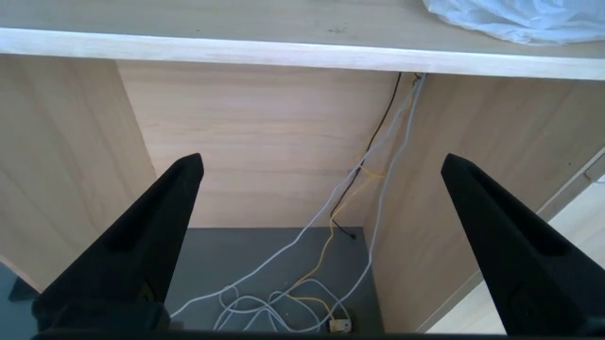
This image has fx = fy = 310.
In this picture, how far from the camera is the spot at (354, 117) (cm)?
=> 80.2 cm.
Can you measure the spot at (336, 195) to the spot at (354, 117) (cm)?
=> 30.7 cm.
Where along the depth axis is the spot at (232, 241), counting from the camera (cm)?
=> 108.5 cm.
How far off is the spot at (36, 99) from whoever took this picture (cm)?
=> 44.8 cm.
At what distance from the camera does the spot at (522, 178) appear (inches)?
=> 17.9 in.
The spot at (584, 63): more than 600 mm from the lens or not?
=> No.
